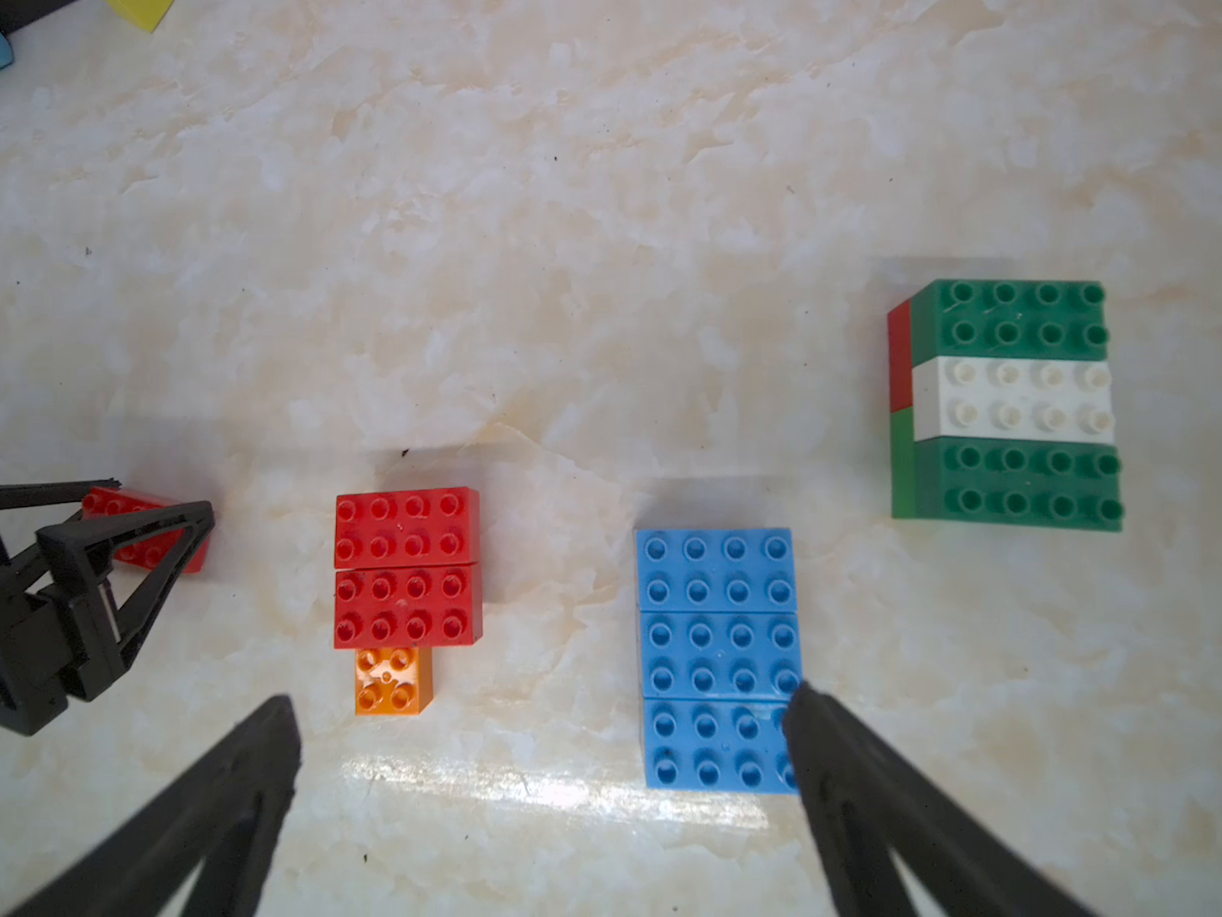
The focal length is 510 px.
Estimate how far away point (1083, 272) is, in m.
0.255
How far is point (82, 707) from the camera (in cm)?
28.0
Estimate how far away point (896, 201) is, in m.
0.271
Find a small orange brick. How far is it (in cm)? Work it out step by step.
Position in the image: (391, 682)
Edge pixels: (355, 682), (432, 682)
Size in pixels = 432 - 355 = 77 px
True size ≈ 3.7 cm
Depth = focal length * true size / size in pixels = 510 * 3.7 / 77 = 24.5 cm
